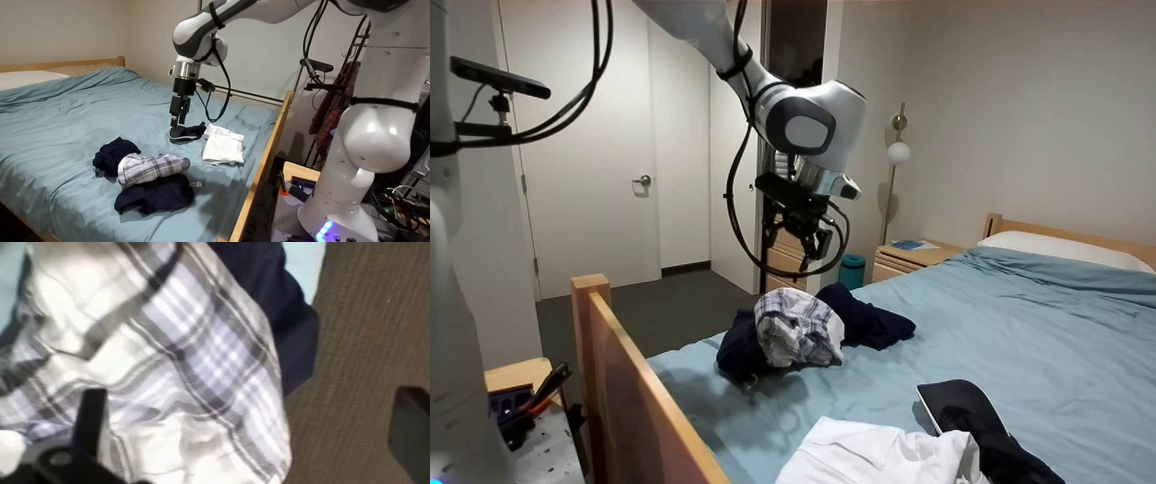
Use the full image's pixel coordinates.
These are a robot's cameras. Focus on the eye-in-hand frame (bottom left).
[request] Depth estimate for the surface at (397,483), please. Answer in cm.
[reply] 179 cm
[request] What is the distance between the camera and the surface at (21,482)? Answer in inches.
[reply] 4 in
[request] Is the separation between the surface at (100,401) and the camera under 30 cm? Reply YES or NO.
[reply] YES
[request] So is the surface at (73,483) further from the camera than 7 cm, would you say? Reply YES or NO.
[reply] YES
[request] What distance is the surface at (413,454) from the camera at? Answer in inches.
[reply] 6 in
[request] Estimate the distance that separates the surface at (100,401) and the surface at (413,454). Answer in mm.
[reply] 89 mm
